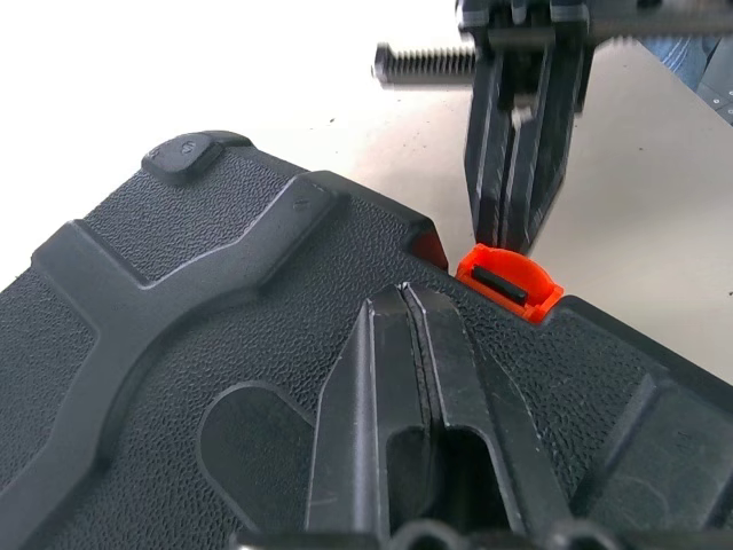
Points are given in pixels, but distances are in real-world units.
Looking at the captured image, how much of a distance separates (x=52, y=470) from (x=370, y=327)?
83 millimetres

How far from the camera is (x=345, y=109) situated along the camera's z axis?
0.700 feet

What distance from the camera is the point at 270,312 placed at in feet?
0.360

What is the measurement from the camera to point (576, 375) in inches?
3.56

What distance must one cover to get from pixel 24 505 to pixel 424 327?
0.317 ft

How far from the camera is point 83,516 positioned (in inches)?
3.73

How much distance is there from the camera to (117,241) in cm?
13.8

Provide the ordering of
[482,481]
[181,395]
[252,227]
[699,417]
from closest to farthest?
[482,481]
[699,417]
[181,395]
[252,227]

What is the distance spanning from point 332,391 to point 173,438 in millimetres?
53

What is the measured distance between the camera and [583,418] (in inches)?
3.39

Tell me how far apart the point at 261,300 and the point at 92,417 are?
4.7 cm

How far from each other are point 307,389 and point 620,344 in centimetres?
6.6

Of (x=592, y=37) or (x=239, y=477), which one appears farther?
(x=592, y=37)

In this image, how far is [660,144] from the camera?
0.556 feet

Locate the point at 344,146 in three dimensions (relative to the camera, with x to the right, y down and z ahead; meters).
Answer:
(-0.010, -0.059, 0.203)

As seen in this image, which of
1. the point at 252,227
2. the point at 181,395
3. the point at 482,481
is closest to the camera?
the point at 482,481

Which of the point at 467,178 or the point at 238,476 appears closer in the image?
the point at 238,476

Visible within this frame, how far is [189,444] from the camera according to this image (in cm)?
9.7

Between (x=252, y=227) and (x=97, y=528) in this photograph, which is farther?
(x=252, y=227)

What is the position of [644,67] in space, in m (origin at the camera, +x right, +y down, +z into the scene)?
(0.117, -0.089, 0.187)

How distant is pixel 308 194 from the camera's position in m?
0.125

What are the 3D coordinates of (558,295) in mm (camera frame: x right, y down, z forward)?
(47, 4, 109)

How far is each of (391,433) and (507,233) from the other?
3.60 inches
